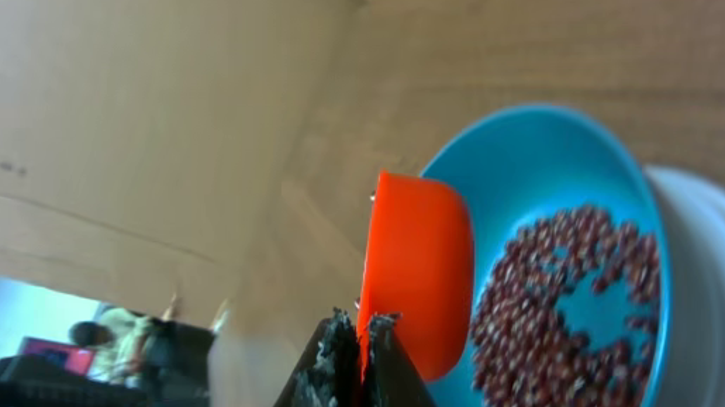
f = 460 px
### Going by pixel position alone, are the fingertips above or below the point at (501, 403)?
Above

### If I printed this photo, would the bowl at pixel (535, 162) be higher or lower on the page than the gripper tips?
Higher

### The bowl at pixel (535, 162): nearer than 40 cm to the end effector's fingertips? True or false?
True

